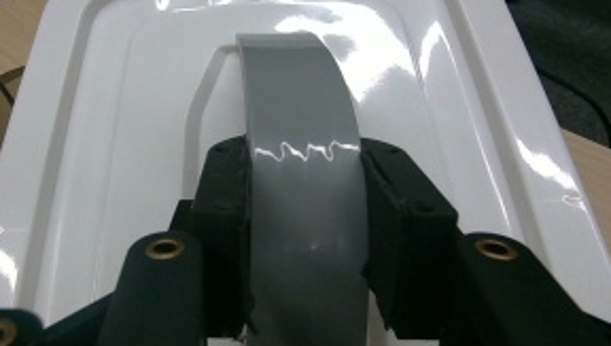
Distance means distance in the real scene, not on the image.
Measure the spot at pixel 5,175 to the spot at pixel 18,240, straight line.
~1.2 inches
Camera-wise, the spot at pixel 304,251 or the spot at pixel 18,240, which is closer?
the spot at pixel 304,251
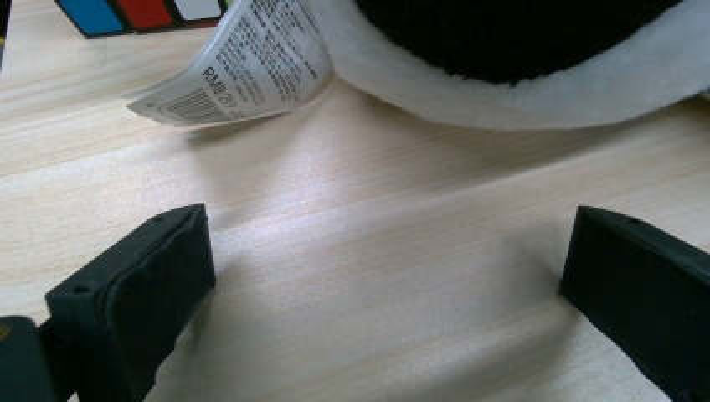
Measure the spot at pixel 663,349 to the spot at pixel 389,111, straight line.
~3.8 inches
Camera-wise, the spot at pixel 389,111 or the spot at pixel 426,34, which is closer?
the spot at pixel 426,34
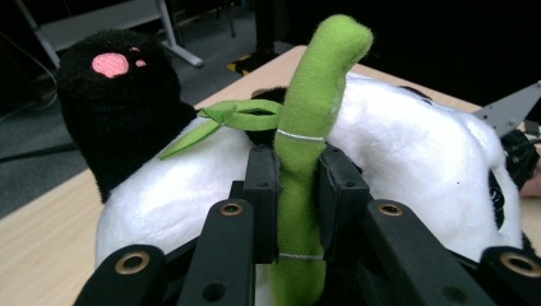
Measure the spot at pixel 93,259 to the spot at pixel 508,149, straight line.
~21.0 inches
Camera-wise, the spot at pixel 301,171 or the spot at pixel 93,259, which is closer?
the spot at pixel 301,171
